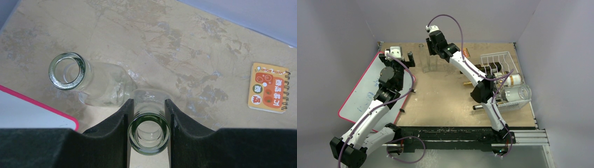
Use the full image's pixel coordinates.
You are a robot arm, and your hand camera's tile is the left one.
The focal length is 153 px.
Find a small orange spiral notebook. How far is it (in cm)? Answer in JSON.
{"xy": [267, 87], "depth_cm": 34.8}
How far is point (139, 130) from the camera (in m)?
0.113
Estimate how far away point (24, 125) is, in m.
0.262
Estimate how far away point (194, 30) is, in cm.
38.3
